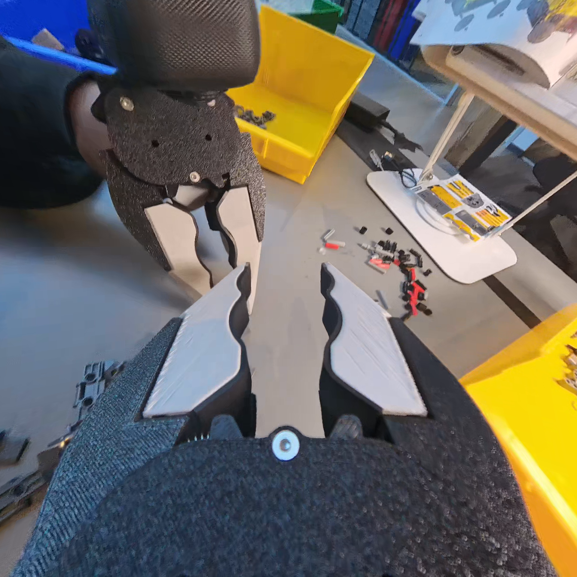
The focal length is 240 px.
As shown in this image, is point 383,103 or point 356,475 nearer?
point 356,475

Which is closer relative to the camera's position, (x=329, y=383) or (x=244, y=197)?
(x=329, y=383)

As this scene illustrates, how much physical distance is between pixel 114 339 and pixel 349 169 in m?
0.393

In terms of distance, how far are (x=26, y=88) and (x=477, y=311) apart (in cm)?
45.0

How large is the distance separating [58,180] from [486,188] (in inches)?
111.42

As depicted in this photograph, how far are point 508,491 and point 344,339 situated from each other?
49 mm

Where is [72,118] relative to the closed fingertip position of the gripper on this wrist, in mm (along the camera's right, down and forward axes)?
(-145, -100, 10)

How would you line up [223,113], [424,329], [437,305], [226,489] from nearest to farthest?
[226,489] → [223,113] → [424,329] → [437,305]

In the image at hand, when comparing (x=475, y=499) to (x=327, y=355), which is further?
(x=327, y=355)

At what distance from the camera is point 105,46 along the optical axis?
0.269 ft

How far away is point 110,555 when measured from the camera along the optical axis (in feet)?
0.125

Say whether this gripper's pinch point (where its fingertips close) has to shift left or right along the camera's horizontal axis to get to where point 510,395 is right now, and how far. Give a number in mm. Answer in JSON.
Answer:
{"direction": "right", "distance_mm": 216}

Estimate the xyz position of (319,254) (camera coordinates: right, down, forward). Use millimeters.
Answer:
(36, -40, 282)

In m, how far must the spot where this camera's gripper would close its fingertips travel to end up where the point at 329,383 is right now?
0.091

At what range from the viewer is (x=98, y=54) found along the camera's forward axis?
1.189ft

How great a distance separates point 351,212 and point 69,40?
1.795 feet

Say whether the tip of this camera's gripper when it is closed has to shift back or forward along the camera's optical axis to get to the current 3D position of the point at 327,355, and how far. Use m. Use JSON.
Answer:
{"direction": "back", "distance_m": 0.074}

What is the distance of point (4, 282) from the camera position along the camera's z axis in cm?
18.7

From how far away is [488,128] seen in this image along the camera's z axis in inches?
74.02

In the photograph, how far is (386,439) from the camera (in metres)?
0.060

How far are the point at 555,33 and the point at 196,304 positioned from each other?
1.141ft

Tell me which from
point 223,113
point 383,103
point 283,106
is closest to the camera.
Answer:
point 223,113

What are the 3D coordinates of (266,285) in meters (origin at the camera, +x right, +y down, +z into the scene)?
(-0.022, -0.003, 0.243)

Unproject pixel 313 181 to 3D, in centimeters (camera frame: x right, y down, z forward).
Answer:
(3.7, -15.7, 35.6)

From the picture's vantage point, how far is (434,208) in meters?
0.370

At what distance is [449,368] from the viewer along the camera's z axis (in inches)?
9.47

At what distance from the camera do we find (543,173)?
1400 millimetres
